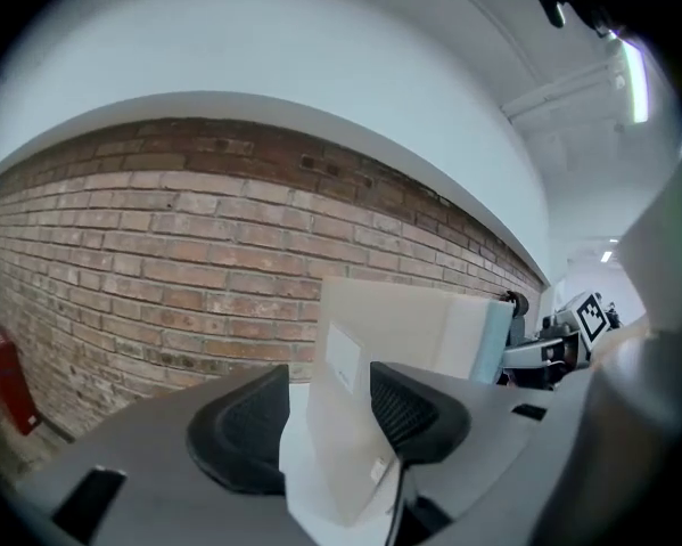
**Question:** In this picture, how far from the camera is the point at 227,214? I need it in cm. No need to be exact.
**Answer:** ~36 cm

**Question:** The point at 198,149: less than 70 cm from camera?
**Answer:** yes

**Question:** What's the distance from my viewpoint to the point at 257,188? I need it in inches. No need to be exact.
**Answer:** ~15 in

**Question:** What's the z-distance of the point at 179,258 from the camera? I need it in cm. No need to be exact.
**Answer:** ~32 cm

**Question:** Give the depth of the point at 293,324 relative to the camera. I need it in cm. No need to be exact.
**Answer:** ~43 cm

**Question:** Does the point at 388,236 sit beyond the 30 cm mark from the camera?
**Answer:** yes

